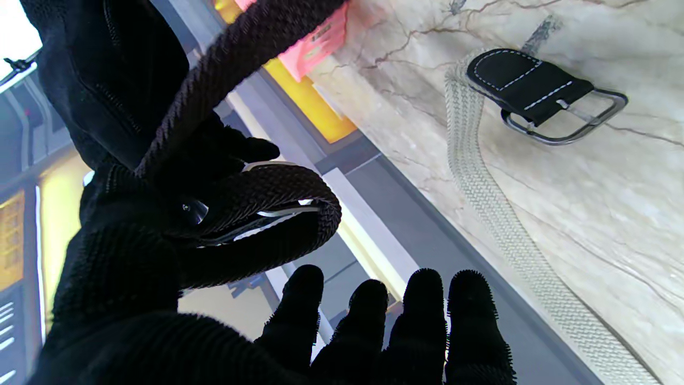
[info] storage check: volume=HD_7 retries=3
Please compute the straight-line distance between the point at x=599, y=22 and the point at x=458, y=118. Report lengths in millimeters. about 100 mm
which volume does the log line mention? the log line mentions volume HD_7.
Give me the direct distance from the point at x=226, y=198 to the metal buckle at x=603, y=119. Report lengths in millimeters. about 178 mm
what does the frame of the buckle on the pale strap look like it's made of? it looks like it's made of metal.
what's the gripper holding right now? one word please belt
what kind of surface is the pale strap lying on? it's lying on a pale, marble-look surface with darker veins.
Can you tell if the point at x=597, y=40 is more than 100 mm away from the camera? Yes or no? yes
